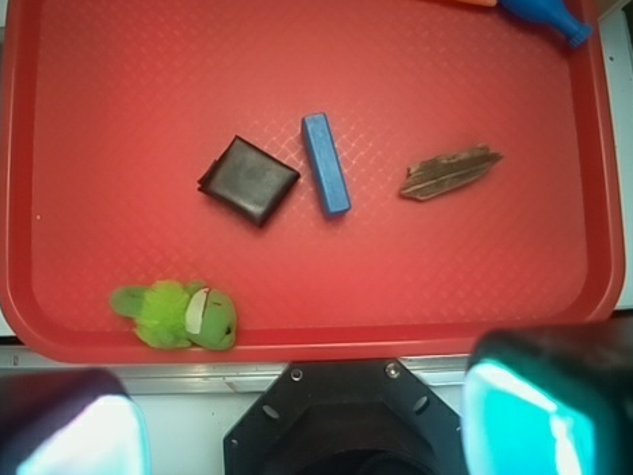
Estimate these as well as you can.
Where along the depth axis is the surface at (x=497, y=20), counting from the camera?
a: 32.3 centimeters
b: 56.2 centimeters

a: 32.3 centimeters

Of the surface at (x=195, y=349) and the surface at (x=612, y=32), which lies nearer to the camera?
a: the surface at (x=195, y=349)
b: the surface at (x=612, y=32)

a: the surface at (x=195, y=349)

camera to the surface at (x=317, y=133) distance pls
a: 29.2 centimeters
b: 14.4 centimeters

a: 29.2 centimeters

